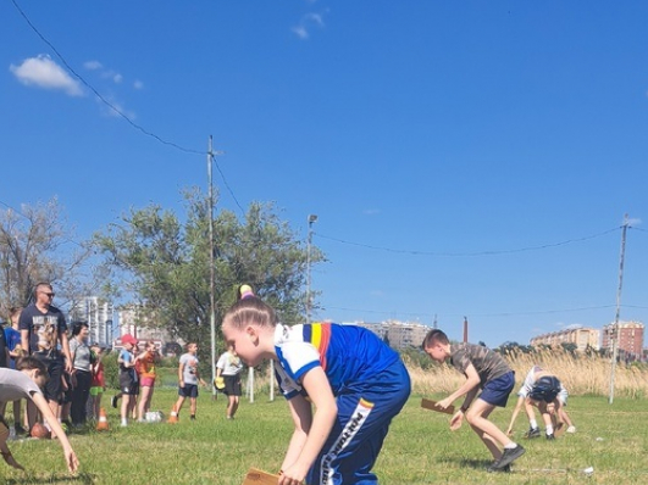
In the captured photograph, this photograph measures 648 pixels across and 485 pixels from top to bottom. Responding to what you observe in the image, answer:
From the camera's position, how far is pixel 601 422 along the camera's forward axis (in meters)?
20.3

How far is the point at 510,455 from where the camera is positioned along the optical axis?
9.46 meters

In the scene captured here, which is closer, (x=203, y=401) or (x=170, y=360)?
(x=203, y=401)

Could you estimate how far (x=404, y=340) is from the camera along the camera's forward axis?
7881 cm

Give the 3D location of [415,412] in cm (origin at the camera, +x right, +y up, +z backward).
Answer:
(253, -470, -2422)

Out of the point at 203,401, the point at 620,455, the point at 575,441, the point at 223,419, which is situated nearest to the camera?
the point at 620,455

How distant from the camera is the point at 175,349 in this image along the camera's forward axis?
83.3ft

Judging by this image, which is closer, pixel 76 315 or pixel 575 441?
pixel 575 441

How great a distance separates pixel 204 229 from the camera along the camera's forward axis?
5764cm

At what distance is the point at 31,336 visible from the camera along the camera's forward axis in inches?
490

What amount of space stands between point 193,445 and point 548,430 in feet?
21.0

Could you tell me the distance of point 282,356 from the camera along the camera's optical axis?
4.57 m

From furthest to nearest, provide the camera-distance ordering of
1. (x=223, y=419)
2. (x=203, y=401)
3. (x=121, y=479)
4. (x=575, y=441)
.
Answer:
(x=203, y=401) → (x=223, y=419) → (x=575, y=441) → (x=121, y=479)

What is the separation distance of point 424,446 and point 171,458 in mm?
4173

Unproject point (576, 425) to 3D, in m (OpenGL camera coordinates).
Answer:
(5.47, -3.98, -19.02)

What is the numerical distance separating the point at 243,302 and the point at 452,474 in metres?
5.35

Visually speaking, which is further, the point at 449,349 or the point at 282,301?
the point at 282,301

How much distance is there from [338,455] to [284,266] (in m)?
53.6

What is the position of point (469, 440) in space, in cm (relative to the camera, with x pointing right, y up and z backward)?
(236, -322, -1428)

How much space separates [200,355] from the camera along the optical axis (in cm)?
5505

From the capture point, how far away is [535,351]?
122ft

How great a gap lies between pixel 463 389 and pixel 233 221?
161 feet

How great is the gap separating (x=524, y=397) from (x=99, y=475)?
29.5 feet
